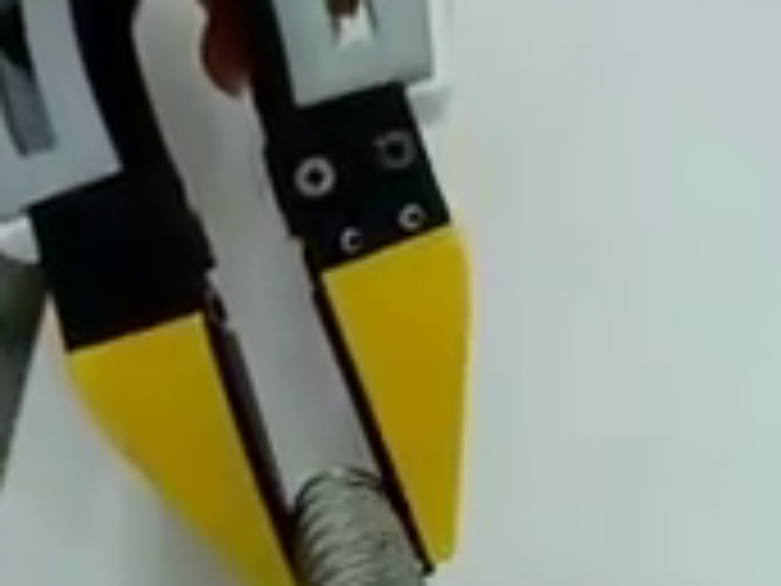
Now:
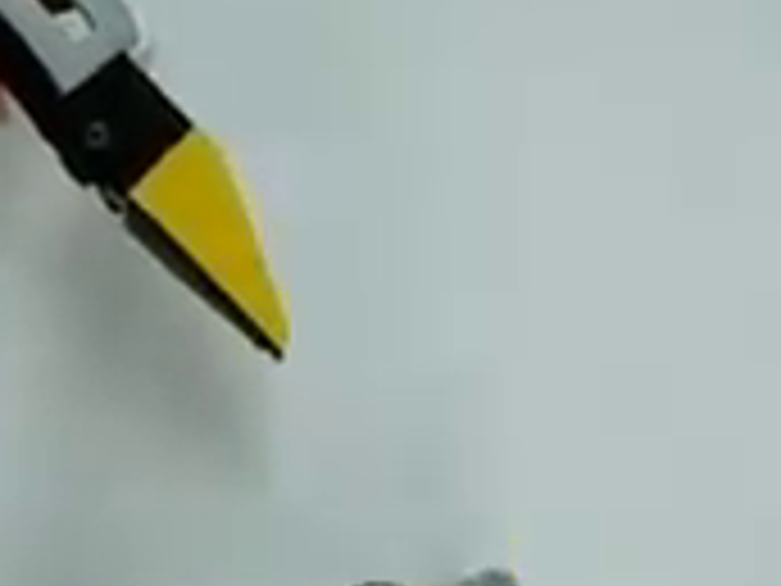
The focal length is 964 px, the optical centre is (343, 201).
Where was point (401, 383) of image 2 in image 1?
[772, 294]
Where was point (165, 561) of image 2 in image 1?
[550, 490]
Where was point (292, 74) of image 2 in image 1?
[612, 2]
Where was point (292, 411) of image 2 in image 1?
[668, 325]
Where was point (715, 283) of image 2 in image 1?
out of view
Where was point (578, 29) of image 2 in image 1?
out of view
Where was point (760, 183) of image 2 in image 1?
out of view
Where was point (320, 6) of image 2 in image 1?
out of view
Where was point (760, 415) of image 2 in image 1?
out of view
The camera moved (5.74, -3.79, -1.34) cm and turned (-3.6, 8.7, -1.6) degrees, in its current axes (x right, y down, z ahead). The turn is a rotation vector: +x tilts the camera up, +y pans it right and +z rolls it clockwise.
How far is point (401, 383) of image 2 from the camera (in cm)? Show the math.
Same point in image 1: (772, 294)
Lens distortion: too large to triangulate
Estimated depth ≈ 25.7 cm
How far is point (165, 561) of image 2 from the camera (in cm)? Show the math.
Same point in image 1: (550, 490)
Lens distortion: too large to triangulate
Estimated depth ≈ 22.7 cm
